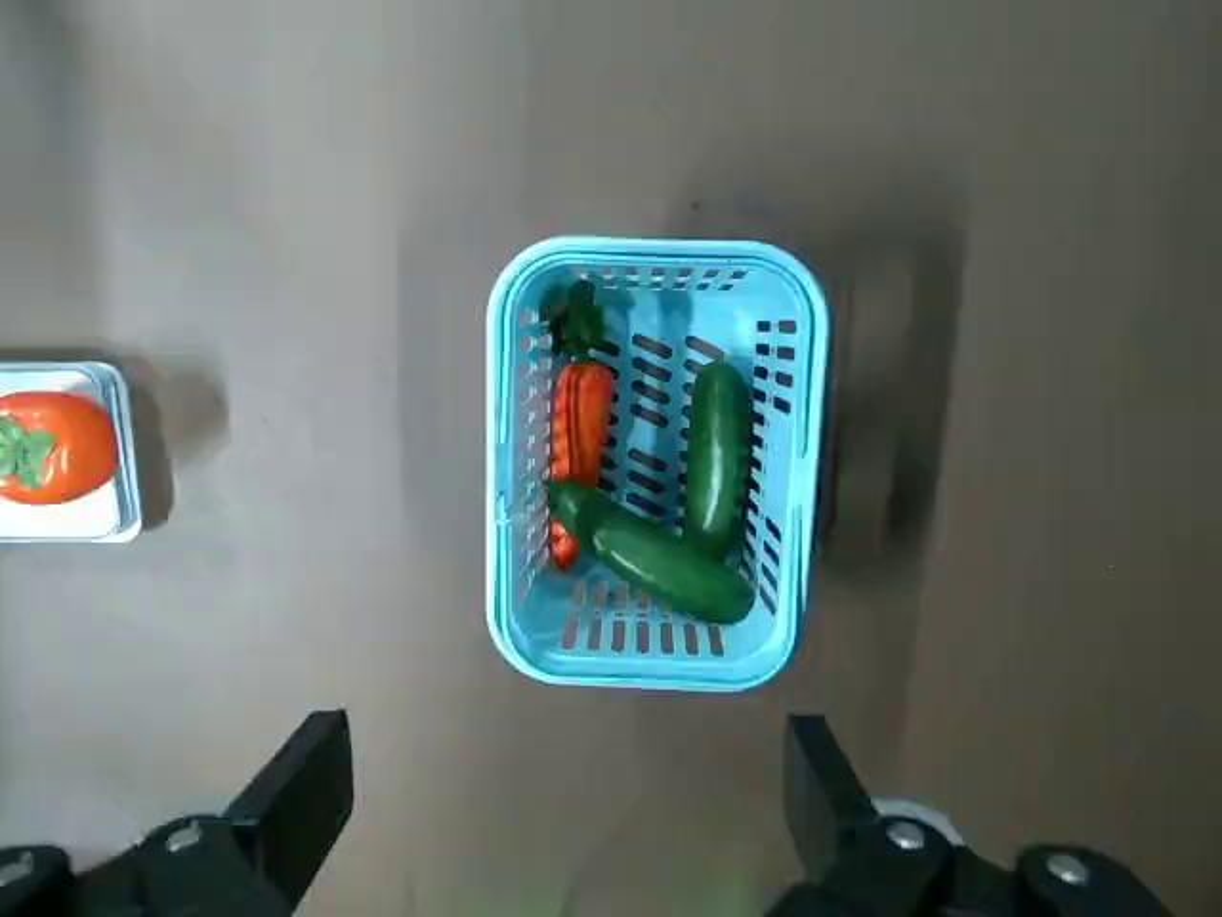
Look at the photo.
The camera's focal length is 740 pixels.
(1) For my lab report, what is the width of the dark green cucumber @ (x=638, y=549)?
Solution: 4 cm.
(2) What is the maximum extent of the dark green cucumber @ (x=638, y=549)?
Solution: 17 cm.
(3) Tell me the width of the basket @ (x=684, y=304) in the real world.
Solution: 20 cm.
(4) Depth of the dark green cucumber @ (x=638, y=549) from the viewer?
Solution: 53 cm.
